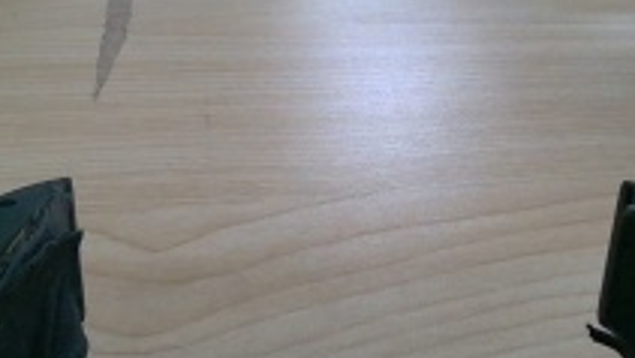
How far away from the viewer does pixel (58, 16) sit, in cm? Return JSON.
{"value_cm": 23}
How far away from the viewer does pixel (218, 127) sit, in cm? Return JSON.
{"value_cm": 19}
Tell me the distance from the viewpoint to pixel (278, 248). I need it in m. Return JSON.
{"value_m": 0.16}
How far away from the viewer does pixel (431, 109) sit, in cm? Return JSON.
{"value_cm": 20}
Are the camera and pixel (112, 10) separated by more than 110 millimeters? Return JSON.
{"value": true}
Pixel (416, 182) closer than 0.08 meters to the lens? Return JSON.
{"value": false}
